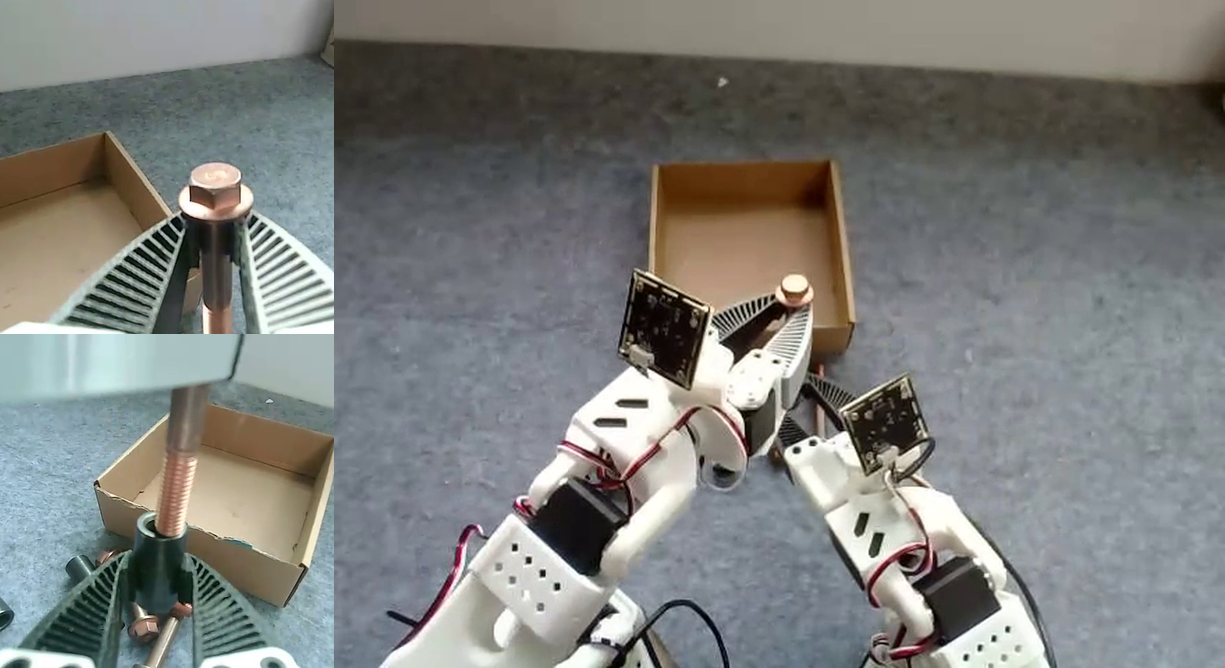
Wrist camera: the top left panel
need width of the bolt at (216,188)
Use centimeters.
1.5cm
